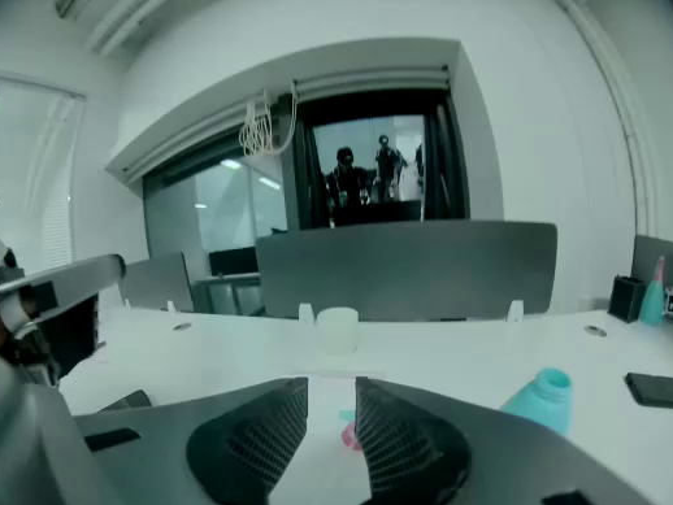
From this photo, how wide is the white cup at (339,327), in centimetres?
7.7 centimetres

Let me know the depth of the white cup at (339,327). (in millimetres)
347 millimetres

